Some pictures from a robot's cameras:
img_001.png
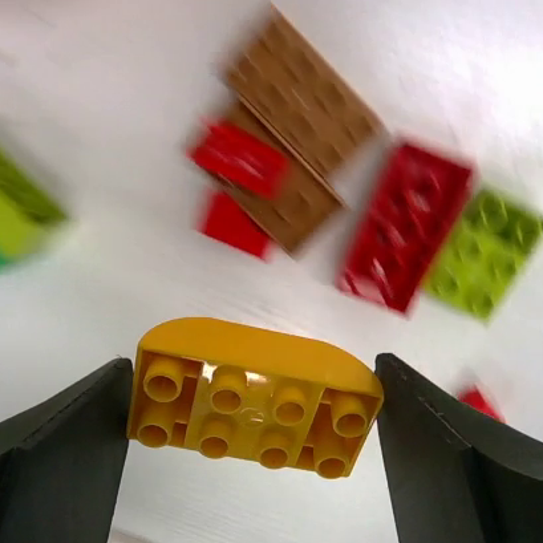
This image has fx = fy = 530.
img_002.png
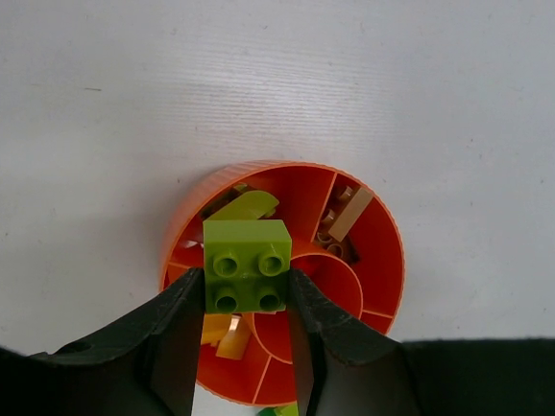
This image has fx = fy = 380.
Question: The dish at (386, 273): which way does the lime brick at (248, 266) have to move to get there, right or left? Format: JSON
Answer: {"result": "right"}

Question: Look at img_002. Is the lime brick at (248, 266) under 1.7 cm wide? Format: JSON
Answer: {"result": false}

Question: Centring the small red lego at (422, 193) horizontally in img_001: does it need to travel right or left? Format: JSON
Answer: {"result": "left"}

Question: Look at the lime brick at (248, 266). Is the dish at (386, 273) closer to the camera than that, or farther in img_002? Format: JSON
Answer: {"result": "farther"}

